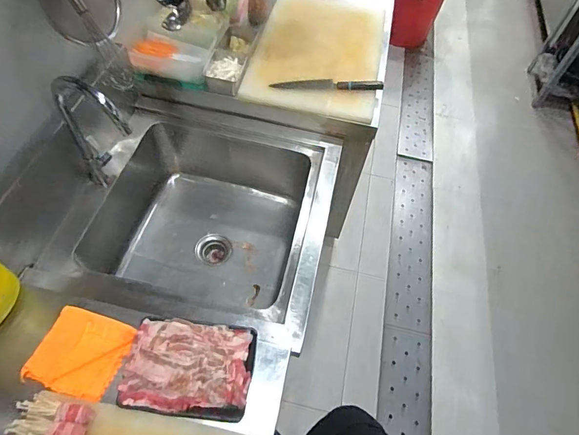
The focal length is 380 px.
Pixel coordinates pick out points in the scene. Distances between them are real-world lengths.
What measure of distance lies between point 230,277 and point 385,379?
74.2 cm

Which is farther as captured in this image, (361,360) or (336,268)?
(336,268)

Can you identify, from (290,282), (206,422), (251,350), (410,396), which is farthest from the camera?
(410,396)

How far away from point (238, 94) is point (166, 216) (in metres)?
0.444

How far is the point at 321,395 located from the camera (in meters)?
1.373

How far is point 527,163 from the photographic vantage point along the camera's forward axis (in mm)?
2170

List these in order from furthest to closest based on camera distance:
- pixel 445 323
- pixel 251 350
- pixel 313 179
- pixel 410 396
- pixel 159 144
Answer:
1. pixel 445 323
2. pixel 410 396
3. pixel 159 144
4. pixel 313 179
5. pixel 251 350

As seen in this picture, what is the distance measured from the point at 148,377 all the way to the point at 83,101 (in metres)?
0.641

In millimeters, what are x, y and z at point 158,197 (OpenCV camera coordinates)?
(-423, -64, 1234)

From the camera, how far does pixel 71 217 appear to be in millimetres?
910

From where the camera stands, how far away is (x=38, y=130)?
2.773 feet

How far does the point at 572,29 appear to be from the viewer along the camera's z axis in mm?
2136

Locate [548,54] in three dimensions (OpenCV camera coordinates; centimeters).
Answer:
(157.1, -98.8, 231.8)

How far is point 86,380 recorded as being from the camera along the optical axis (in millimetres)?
670

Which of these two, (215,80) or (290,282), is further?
(215,80)

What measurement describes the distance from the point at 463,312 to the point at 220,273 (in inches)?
41.72

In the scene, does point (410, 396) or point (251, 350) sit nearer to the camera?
point (251, 350)

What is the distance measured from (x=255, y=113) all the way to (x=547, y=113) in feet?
6.424

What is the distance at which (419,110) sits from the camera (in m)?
2.230

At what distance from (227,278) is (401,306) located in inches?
31.80

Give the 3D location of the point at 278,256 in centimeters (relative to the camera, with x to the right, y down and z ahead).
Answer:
(-3.3, 11.8, 115.1)

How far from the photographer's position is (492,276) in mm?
1707

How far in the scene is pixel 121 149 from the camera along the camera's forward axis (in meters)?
1.052
